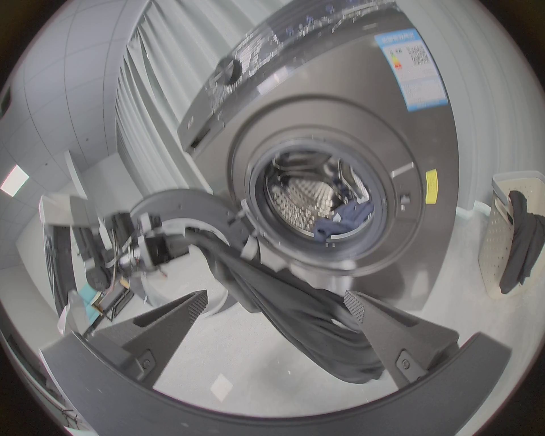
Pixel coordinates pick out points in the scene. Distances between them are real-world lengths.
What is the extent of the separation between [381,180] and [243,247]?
384 mm

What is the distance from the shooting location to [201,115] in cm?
29.1

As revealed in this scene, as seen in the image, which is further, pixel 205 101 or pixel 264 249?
pixel 264 249

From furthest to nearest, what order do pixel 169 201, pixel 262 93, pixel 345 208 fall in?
pixel 345 208 → pixel 169 201 → pixel 262 93

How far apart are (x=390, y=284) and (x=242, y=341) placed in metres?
0.660

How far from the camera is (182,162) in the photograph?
1.200m

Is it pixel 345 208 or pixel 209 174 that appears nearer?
pixel 209 174

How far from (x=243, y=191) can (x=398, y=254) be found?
420mm

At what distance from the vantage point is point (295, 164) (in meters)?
0.594

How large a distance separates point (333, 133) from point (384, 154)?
8.7 cm

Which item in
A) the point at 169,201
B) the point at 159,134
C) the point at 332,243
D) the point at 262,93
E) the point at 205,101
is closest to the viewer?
the point at 262,93

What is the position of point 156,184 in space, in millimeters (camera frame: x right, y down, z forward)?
(-1582, -457, 1665)

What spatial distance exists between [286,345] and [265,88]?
0.786 meters

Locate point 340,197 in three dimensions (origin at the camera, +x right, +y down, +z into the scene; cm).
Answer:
(27.3, -8.3, 56.2)

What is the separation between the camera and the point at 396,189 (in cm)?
20.2

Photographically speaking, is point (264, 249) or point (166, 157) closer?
point (264, 249)

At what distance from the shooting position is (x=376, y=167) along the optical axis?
8.01 inches

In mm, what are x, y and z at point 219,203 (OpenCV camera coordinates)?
(-148, -38, 393)

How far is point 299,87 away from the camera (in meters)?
0.180

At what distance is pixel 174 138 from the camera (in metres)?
1.110

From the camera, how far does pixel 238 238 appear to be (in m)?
0.429

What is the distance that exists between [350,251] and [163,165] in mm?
1753

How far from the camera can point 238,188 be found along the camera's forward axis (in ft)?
1.355
